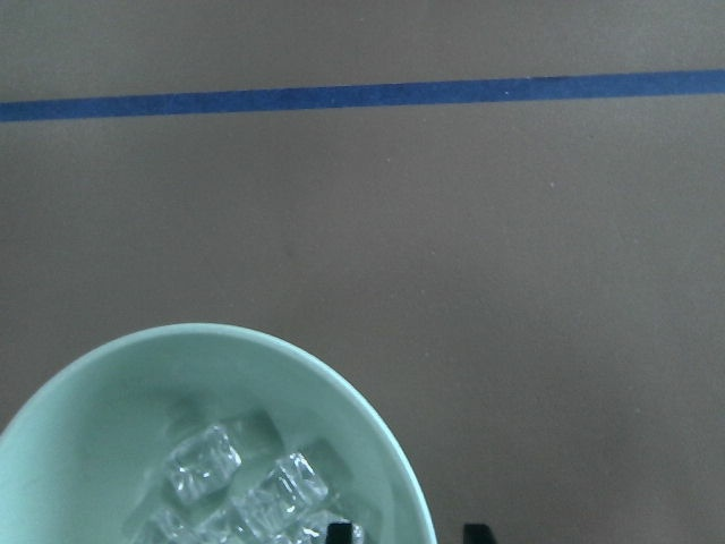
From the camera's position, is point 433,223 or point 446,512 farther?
point 433,223

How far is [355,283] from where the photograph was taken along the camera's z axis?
0.204 meters

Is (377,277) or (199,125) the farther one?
(199,125)

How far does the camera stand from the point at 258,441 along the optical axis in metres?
0.190

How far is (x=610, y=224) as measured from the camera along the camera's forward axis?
7.64 inches

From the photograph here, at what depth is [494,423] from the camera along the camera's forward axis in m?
0.186

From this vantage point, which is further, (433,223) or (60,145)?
(60,145)

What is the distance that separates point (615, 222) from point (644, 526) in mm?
105

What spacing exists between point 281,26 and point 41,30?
0.399 ft

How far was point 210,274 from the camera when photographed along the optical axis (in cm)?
21.3

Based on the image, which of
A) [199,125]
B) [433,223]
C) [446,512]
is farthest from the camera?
[199,125]

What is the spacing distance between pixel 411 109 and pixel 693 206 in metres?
0.112

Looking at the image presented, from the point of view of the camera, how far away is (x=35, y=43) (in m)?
0.251

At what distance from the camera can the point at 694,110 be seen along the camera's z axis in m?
0.198

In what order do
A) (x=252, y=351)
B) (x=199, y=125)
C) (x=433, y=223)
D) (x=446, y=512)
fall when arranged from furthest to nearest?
(x=199, y=125) → (x=433, y=223) → (x=446, y=512) → (x=252, y=351)

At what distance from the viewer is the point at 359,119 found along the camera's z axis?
0.217 m

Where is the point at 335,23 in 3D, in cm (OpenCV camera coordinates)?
(-1.2, -10.8, 22.8)

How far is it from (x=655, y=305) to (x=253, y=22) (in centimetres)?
20.3

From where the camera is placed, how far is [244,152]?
0.222 m

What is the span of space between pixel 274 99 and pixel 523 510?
0.187 m

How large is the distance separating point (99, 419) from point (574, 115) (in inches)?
8.02

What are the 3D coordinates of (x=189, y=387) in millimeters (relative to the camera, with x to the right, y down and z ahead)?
(-60, 40, 179)

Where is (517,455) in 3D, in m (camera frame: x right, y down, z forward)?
(0.054, 0.065, 0.183)
